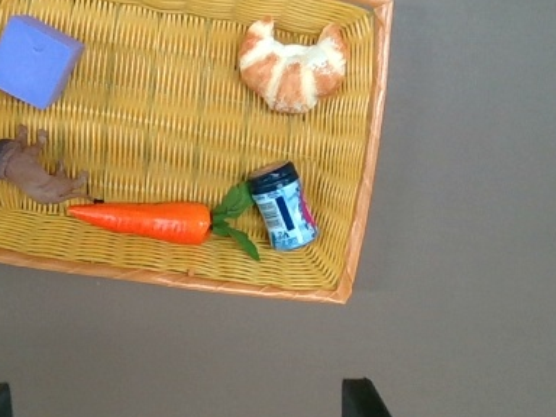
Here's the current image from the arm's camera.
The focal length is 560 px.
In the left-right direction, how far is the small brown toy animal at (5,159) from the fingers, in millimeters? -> Roughly 179 millimeters left.
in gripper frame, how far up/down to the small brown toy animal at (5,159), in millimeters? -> The gripper should go 42 millimeters up.
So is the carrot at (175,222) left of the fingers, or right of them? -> For the carrot at (175,222), it's left.
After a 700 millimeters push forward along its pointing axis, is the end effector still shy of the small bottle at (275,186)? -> no
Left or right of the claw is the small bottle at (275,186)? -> Right for the small bottle at (275,186).
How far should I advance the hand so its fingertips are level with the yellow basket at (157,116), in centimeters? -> Still 41.1 centimeters.
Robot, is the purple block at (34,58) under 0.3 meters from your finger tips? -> no
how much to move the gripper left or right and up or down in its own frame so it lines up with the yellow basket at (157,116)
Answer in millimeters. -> Shift 44 millimeters left and 81 millimeters up.
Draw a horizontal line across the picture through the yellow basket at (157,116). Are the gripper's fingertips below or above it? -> The gripper's fingertips appear below the yellow basket at (157,116) in the picture.
